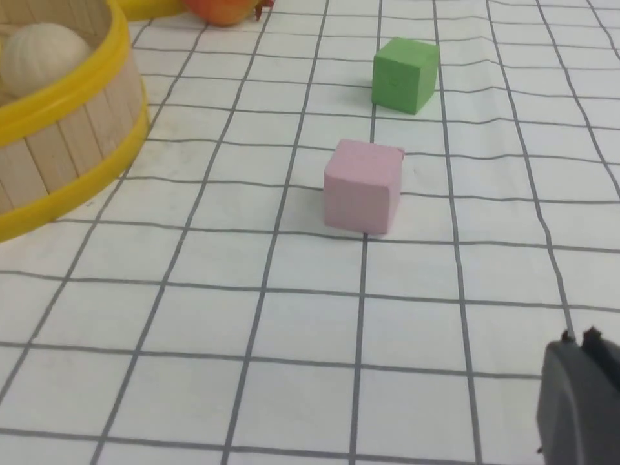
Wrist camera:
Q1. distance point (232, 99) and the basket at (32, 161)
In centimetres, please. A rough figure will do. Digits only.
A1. 15

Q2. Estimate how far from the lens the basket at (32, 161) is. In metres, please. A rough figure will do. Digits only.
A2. 0.31

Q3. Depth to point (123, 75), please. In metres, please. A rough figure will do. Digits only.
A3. 0.34

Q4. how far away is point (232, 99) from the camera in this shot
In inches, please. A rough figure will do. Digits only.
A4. 16

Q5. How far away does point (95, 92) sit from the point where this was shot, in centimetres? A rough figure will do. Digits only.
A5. 32

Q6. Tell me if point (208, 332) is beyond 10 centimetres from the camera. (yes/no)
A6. yes

